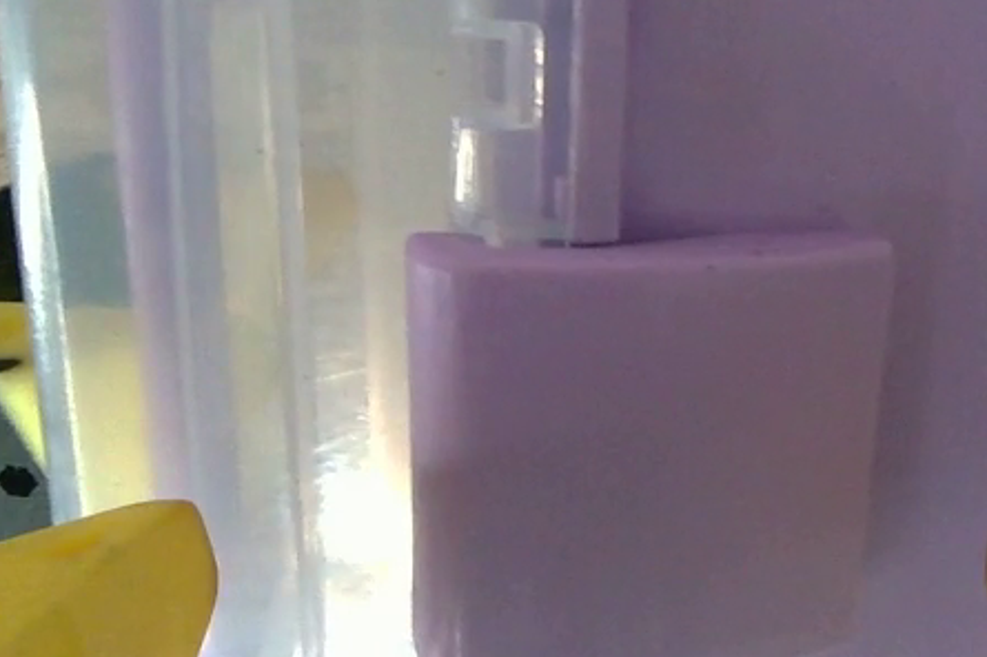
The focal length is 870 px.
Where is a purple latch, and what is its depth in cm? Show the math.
Location: (639, 451)
Opposite edges: (413, 468), (870, 468)
Span in pixels = 870 − 413 = 457 px
Real span ≈ 4.4 cm
Depth = focal length × real span ÷ span in pixels = 870 × 4.4 ÷ 457 = 8.4 cm
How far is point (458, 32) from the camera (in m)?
0.080
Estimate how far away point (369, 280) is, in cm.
9.0
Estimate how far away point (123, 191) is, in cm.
9.4
